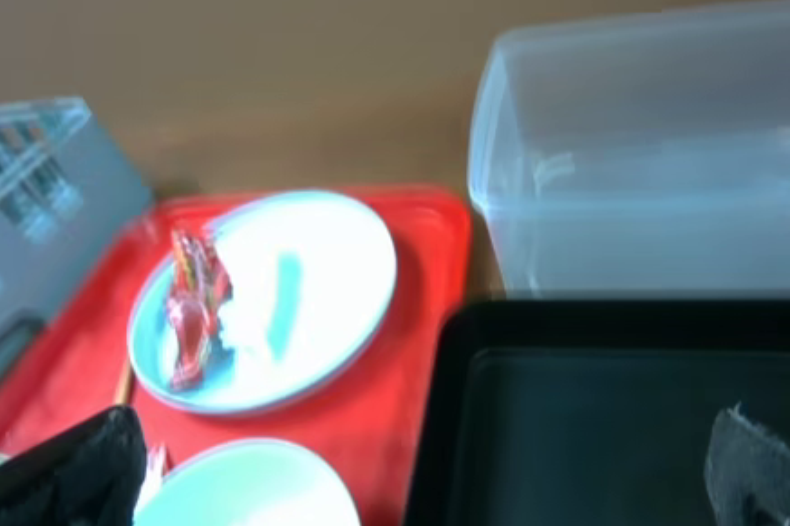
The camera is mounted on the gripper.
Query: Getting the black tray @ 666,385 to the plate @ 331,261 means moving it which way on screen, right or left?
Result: left
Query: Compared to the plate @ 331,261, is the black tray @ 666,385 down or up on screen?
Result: down
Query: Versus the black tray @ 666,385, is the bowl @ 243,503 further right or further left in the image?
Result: left
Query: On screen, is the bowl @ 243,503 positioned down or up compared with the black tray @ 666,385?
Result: down
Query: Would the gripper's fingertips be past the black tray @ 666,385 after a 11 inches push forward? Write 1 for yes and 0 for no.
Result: 1
